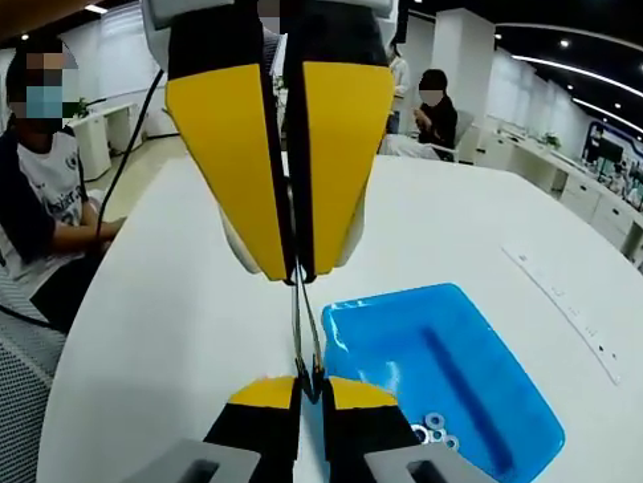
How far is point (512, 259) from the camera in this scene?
0.36m

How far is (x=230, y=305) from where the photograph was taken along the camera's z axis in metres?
0.24

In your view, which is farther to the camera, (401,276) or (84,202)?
(84,202)

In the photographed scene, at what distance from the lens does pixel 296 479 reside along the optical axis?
12.4 centimetres

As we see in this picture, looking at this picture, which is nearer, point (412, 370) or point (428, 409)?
point (428, 409)

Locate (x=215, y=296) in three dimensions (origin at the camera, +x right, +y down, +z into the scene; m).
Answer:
(-0.101, 0.052, 0.251)

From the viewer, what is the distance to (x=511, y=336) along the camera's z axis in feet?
0.77

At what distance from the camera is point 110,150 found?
3.08 meters

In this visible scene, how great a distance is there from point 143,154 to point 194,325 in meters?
3.99

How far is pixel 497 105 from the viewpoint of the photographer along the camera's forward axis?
12.868 feet

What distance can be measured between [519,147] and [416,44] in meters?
2.61

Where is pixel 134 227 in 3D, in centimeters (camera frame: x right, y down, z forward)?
(-26.6, -2.2, 33.7)

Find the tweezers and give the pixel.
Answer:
(302, 327)

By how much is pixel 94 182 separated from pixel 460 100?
500.7 centimetres

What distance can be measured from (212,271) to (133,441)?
191 millimetres

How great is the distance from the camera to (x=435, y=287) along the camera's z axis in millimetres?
213

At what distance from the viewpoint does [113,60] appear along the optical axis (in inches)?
108.27

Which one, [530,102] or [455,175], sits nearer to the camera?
[455,175]
